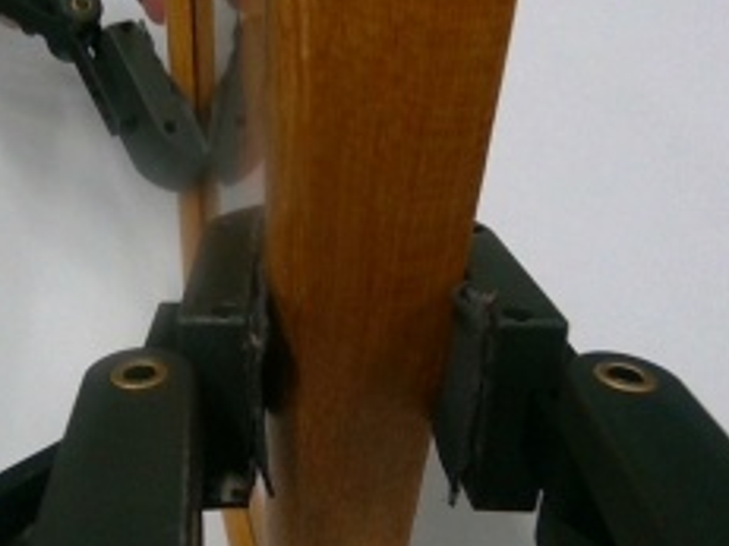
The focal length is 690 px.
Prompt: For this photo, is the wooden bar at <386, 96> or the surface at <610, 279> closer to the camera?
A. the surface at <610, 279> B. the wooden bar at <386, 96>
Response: B

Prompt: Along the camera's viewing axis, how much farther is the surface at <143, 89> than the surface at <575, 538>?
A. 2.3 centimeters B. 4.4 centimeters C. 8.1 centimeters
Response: C

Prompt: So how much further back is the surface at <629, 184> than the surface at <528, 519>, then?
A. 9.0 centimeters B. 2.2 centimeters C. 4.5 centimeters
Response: A

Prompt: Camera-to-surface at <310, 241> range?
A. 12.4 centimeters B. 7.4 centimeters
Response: B

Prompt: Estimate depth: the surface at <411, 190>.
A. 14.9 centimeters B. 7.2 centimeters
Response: B

